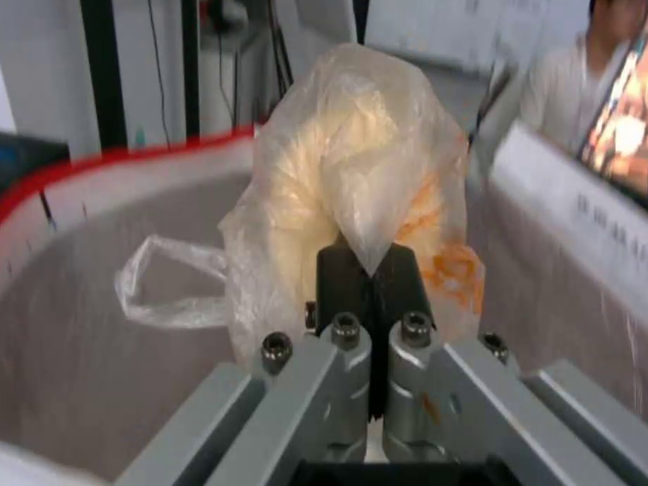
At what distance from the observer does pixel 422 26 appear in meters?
2.497

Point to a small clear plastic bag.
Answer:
(356, 197)

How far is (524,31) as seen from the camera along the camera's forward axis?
253.5 cm

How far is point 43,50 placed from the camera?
63.9 cm

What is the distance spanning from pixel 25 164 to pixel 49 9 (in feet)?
0.783

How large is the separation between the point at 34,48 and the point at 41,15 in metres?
0.046

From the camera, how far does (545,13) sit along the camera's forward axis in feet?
8.158

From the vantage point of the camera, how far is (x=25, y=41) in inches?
23.74

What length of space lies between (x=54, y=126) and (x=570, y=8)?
124.48 inches

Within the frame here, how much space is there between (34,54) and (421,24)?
95.86 inches

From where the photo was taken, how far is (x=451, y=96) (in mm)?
2870

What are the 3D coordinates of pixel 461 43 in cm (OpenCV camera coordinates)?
(103.6, -112.5, 254.5)

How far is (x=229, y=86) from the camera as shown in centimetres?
164.7

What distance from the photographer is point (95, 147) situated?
820 mm

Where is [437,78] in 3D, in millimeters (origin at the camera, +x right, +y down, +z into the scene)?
(928, -1013, 2786)
